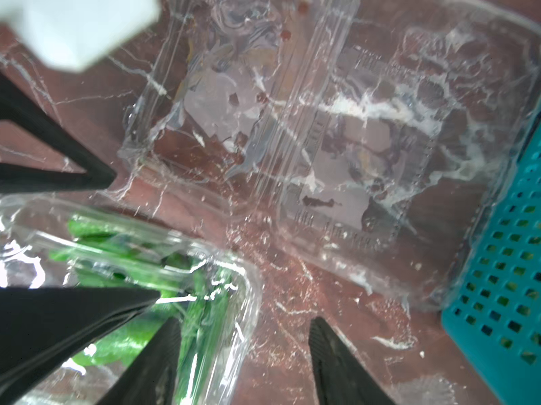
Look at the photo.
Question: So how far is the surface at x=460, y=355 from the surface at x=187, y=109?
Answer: It comes to 31.6 cm.

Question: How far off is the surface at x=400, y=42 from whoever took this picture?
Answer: Approximately 20.1 cm.

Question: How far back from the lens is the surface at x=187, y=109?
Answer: It's 18.4 cm away.

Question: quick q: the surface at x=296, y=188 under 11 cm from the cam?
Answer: No

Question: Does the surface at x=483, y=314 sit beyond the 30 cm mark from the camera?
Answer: No

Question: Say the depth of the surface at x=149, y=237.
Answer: Approximately 18.7 cm.

